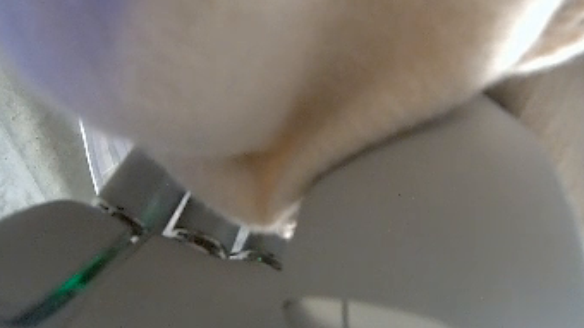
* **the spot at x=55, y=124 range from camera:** 68 cm
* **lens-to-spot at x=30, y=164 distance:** 65 cm
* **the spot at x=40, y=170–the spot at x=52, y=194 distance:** 4 cm
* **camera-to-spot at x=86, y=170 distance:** 72 cm
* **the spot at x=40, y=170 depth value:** 68 cm
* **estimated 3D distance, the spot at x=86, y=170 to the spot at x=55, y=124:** 9 cm
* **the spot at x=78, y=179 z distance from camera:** 72 cm
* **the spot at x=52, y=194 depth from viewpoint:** 70 cm
